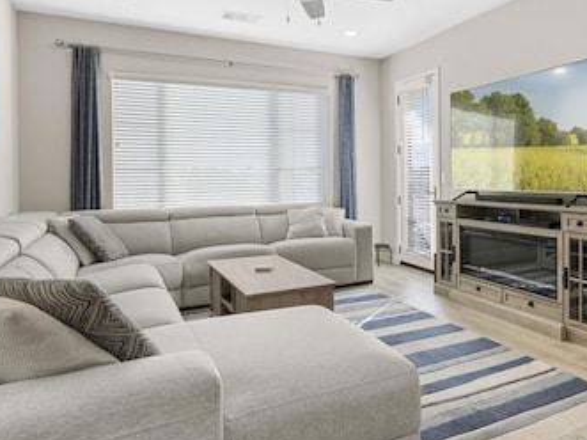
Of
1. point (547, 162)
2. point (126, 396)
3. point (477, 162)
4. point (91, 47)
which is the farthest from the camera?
point (91, 47)

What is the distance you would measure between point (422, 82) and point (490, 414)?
391 centimetres

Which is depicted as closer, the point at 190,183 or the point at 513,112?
the point at 513,112

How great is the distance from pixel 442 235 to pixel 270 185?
2.27m

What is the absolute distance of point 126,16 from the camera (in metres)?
4.78

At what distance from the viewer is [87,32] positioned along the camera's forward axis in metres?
4.98

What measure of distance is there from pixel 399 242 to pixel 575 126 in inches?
121

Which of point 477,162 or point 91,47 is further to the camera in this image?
point 91,47

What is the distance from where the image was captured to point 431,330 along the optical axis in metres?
3.34

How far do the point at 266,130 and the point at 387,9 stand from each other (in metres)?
2.09

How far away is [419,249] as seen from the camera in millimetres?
5504

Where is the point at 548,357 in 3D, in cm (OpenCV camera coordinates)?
(156, 84, 273)

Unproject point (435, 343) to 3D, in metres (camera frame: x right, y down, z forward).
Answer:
(0.95, 0.81, 3.09)

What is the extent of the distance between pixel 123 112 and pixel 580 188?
439 centimetres

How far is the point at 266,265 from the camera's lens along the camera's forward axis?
11.7 ft

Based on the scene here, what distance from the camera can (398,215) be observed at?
5826 millimetres

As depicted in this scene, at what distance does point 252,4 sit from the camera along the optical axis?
13.7 ft

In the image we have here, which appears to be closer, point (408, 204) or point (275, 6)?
point (275, 6)

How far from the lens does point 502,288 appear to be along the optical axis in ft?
11.6

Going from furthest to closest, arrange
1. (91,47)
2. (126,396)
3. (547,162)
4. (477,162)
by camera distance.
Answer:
(91,47), (477,162), (547,162), (126,396)

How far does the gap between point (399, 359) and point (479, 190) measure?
2.77m

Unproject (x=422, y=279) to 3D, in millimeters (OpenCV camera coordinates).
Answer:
(1407, 627, 4970)

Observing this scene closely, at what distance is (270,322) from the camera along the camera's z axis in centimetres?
212
